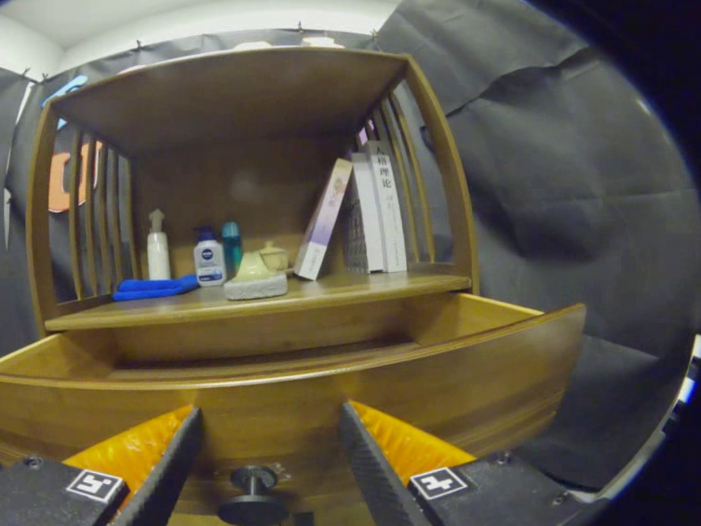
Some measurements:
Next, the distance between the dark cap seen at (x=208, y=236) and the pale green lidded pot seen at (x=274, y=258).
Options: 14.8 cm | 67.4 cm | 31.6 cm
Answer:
14.8 cm
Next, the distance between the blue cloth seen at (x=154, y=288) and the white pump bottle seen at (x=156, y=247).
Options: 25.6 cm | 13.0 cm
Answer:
13.0 cm
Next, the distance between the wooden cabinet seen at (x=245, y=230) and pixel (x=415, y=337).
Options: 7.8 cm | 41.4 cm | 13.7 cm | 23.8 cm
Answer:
41.4 cm
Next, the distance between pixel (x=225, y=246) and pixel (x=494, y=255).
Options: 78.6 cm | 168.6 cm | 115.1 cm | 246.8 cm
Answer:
78.6 cm
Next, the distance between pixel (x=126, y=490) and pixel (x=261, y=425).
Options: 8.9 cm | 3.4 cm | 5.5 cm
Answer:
8.9 cm
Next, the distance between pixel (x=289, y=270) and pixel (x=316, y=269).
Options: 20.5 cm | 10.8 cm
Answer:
10.8 cm
